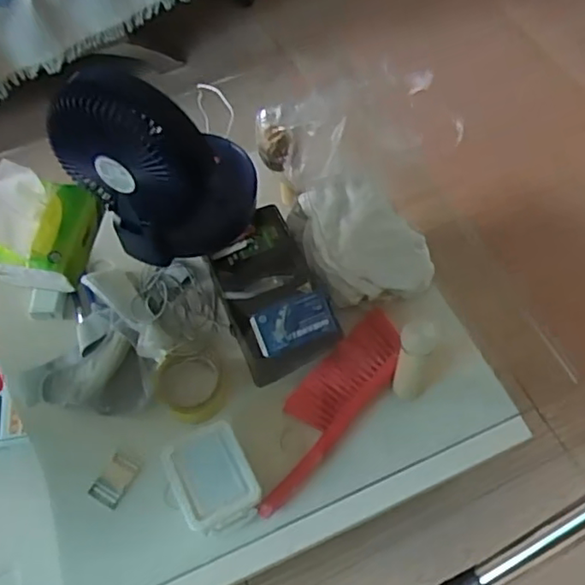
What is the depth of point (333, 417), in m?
0.849
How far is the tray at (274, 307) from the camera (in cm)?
94.3
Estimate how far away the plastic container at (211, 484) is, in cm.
80.2
